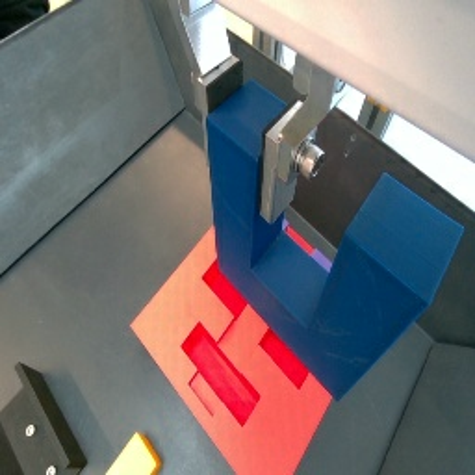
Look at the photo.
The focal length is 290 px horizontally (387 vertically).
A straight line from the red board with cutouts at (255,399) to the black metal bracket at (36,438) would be 281 millimeters long.
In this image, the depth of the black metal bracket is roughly 364 millimeters.
